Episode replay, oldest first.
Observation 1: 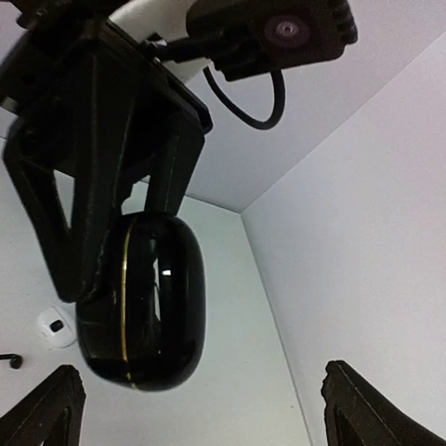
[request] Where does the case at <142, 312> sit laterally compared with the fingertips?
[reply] 0.6in to the left
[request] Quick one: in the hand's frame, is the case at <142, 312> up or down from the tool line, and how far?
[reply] 1.2in up
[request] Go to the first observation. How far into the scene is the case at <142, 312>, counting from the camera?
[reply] 3.2in
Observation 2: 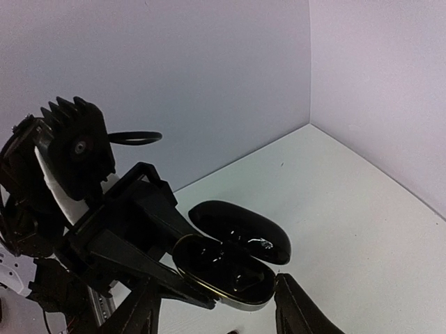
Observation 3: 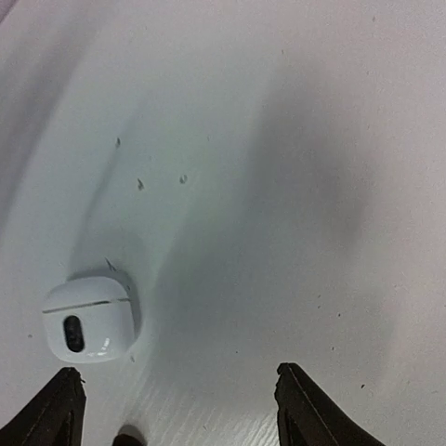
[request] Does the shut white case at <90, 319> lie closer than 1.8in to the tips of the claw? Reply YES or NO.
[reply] NO
